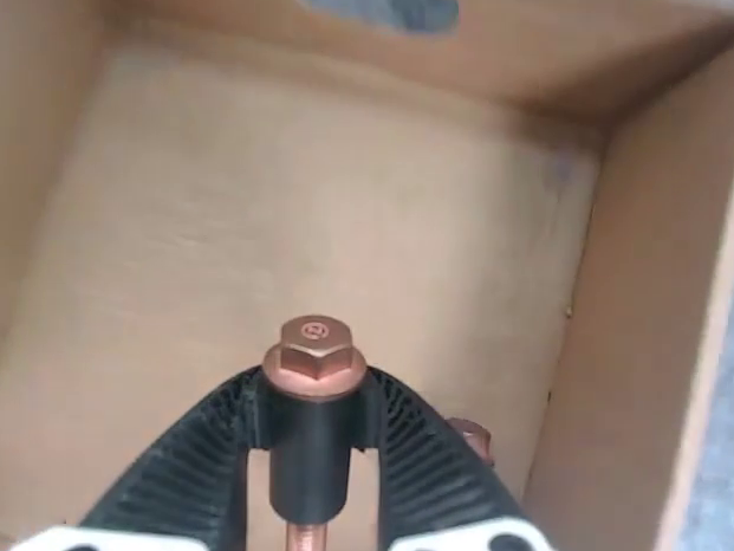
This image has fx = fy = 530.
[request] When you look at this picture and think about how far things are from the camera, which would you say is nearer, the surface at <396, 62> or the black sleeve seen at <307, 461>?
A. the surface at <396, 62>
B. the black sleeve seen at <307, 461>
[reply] B
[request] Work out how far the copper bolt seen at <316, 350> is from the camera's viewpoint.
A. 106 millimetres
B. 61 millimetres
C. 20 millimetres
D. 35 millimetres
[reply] A
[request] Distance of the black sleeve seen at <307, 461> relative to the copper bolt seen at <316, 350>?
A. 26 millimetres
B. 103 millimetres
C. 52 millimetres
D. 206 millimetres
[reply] A
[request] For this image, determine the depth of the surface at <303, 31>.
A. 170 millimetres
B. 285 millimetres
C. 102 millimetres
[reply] A
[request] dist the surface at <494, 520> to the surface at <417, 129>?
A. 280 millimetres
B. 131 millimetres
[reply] B
